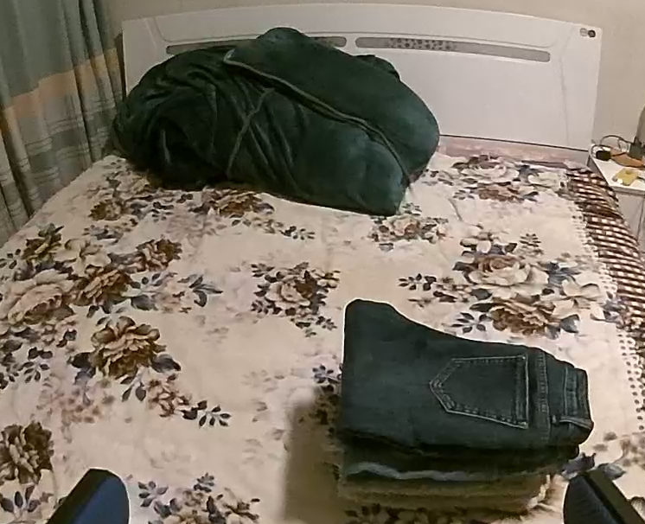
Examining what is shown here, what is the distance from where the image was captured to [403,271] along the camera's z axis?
3.889ft

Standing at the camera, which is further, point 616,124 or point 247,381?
point 616,124

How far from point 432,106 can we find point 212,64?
80.3 centimetres

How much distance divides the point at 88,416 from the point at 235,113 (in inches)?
35.93

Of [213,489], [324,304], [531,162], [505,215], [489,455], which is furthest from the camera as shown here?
[531,162]

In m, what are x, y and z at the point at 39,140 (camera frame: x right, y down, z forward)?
(-0.994, -0.448, 1.646)

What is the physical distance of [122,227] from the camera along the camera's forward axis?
1357 millimetres

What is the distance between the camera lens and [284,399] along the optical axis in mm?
885

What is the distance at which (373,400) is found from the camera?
2.008 ft

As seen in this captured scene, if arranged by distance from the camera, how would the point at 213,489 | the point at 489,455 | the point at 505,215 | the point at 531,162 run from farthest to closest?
the point at 531,162 > the point at 505,215 > the point at 213,489 > the point at 489,455

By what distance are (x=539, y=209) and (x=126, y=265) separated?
1116 mm

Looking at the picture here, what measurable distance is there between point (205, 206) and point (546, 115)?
1.26 m

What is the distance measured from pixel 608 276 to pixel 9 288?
1.47m

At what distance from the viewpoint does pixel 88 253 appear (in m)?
1.27

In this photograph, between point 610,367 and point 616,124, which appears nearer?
point 610,367

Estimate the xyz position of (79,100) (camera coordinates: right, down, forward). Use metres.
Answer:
(-0.933, -0.637, 1.825)

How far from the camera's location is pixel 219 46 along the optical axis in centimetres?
175.9

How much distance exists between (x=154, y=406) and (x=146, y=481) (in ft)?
0.50

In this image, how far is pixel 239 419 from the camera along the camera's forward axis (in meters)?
0.85

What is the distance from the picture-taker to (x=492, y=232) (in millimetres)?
1318

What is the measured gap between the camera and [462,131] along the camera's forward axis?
187.9 cm

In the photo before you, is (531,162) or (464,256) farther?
(531,162)

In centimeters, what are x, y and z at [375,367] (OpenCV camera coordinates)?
(6.7, 13.1, 65.3)
